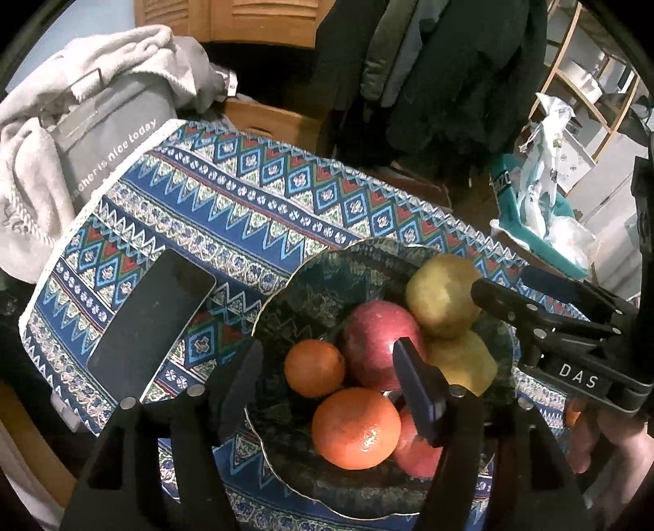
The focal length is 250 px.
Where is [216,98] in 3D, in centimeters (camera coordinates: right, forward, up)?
(-32.8, 56.3, 53.3)

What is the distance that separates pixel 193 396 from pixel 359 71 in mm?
542

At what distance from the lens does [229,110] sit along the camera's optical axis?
0.621 m

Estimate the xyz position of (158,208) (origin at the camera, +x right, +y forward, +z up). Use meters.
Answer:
(-0.195, 0.239, 0.079)

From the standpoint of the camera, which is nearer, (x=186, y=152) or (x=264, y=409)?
(x=264, y=409)

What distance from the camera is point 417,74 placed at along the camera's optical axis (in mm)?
307

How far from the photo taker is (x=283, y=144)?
0.293 m

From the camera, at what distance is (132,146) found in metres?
0.256

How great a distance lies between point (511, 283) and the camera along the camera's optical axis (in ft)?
0.869

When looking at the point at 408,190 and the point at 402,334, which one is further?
the point at 408,190

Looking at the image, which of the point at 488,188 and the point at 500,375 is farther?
the point at 488,188

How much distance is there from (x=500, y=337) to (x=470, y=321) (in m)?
0.070

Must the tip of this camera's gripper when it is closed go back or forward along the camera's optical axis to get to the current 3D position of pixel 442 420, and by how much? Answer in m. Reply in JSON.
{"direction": "back", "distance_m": 0.066}

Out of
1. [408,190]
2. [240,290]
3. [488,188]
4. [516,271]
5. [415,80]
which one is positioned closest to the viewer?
[240,290]

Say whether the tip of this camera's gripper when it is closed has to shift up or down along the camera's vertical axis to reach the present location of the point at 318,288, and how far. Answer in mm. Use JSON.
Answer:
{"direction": "up", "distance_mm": 22}

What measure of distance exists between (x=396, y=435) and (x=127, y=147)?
47.8 cm

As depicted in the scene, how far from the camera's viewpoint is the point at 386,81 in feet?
1.176

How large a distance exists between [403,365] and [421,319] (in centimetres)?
9.6

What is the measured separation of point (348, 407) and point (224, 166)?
288mm

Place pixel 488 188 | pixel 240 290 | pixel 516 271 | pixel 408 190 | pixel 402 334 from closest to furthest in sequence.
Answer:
pixel 402 334 → pixel 240 290 → pixel 516 271 → pixel 488 188 → pixel 408 190

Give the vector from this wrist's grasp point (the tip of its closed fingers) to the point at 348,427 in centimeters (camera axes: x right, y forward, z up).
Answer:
(1.6, 1.9, -6.9)

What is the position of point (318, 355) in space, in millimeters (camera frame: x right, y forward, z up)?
(-5, 179, -59)

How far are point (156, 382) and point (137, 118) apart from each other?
36.4 cm

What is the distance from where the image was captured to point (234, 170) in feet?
0.896

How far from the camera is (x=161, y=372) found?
0.181m

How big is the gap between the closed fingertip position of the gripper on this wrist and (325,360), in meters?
0.054

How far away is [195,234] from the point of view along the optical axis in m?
0.245
